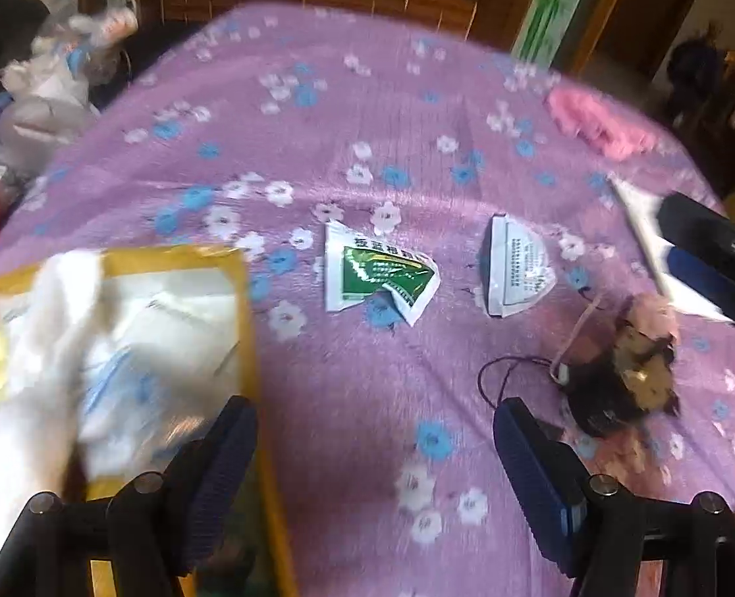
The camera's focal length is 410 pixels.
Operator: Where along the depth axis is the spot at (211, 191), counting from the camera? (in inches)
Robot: around 9.8 inches
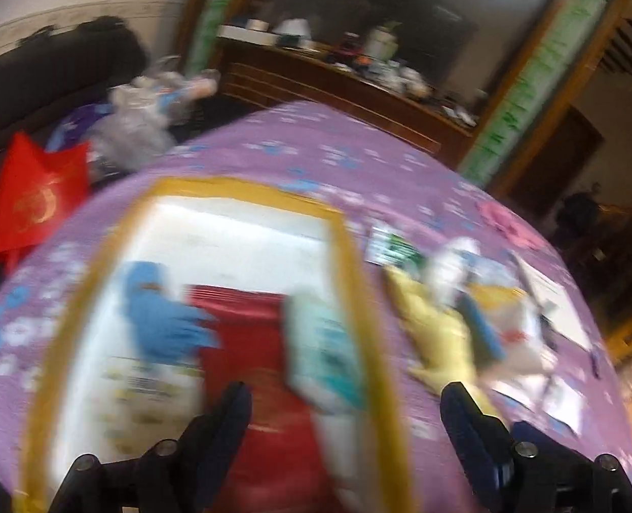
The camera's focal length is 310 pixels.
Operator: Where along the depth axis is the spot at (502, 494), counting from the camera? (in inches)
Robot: around 1.9 inches
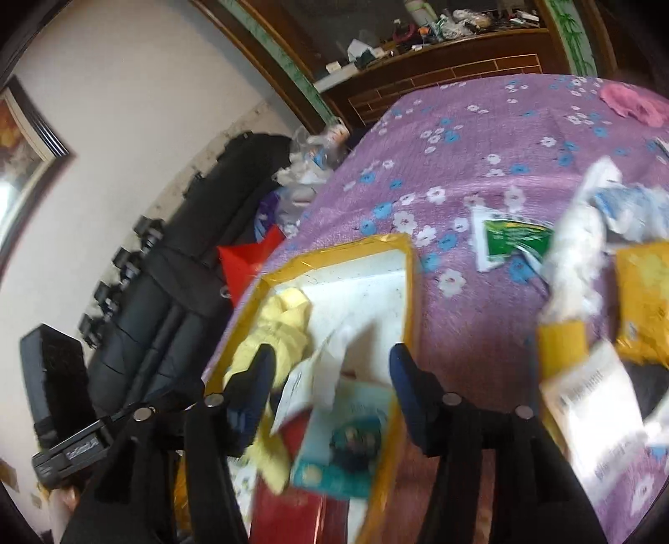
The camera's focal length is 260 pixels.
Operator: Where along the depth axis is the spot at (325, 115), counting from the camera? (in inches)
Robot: around 54.9 inches
